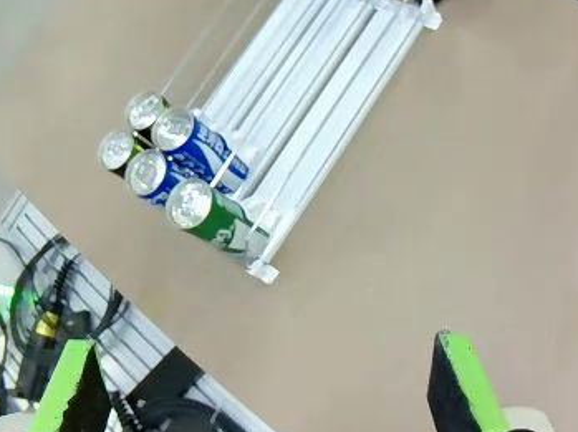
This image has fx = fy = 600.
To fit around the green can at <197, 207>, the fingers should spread 4.7cm.
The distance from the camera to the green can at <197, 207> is 57.2cm.
